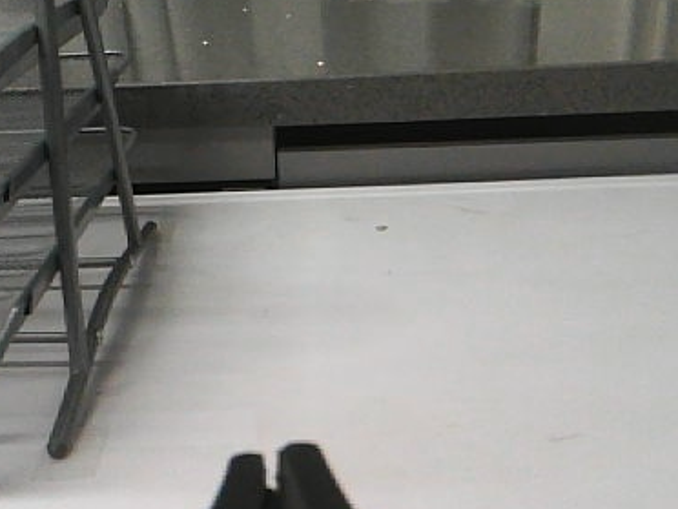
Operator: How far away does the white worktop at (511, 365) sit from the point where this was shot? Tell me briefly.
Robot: Estimated at 19.8 in.
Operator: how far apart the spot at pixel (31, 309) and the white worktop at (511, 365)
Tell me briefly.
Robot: Just about 10.1 in.
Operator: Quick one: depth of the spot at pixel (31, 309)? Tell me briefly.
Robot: The depth is 16.5 in.
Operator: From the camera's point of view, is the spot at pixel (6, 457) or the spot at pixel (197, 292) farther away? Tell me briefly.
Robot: My answer is the spot at pixel (197, 292).
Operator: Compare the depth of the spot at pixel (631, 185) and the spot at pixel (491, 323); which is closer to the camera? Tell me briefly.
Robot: The spot at pixel (491, 323) is closer to the camera.
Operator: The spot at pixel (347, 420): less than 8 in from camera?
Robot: Nope
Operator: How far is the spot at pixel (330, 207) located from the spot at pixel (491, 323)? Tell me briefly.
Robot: About 8.3 in apart.
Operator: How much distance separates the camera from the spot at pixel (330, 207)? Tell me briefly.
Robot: Estimated at 28.2 in.
